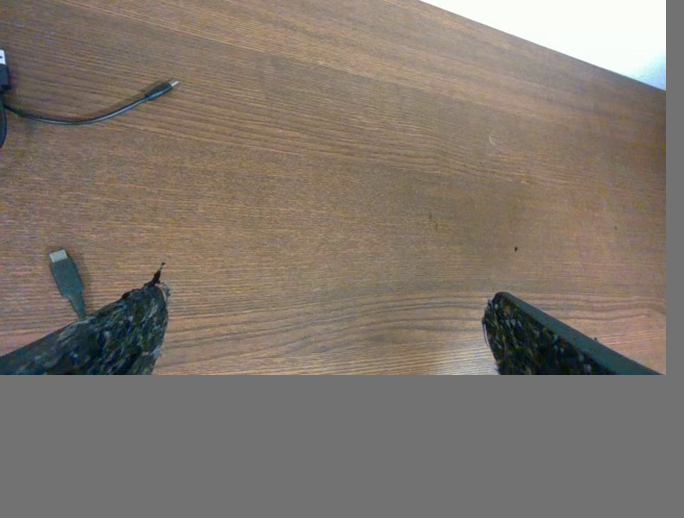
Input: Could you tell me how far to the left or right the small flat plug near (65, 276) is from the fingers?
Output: Left by 6.9 inches
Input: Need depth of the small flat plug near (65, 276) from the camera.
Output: 8.6 inches
